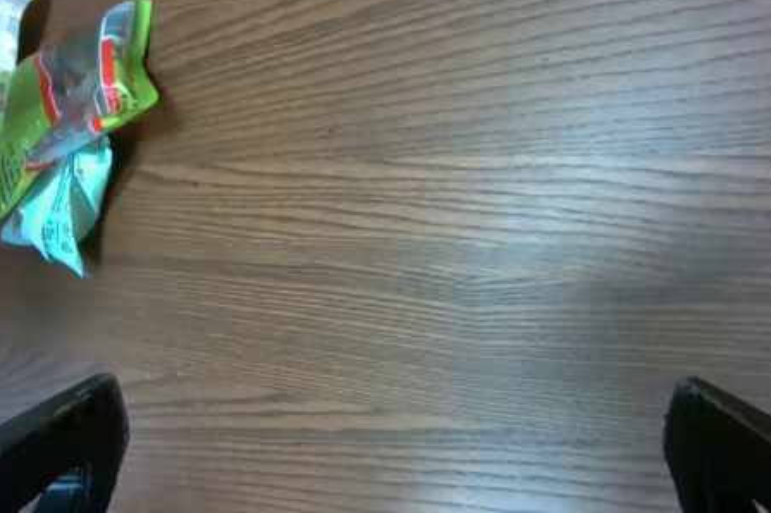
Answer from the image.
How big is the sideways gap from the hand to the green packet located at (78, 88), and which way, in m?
0.239 metres to the left, roughly.
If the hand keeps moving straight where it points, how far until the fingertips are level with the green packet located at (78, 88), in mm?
Around 341 millimetres to go.
